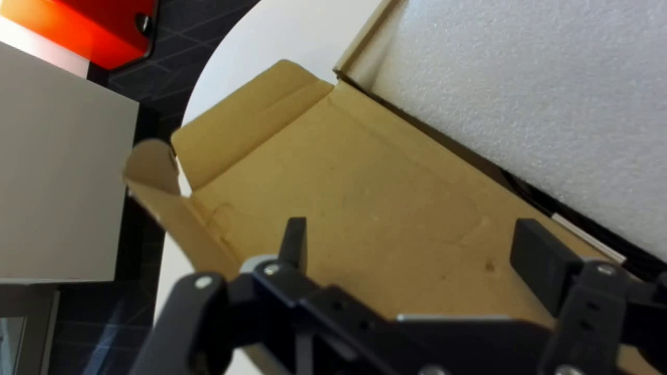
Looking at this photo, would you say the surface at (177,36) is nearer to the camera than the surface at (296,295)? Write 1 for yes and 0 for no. 0
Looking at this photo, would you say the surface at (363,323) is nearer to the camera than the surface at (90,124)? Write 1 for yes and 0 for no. 1
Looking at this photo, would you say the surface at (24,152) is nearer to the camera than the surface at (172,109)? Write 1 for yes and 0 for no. 1
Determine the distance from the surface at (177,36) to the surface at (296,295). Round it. About 1.9m.
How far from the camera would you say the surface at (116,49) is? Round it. About 1.8m.
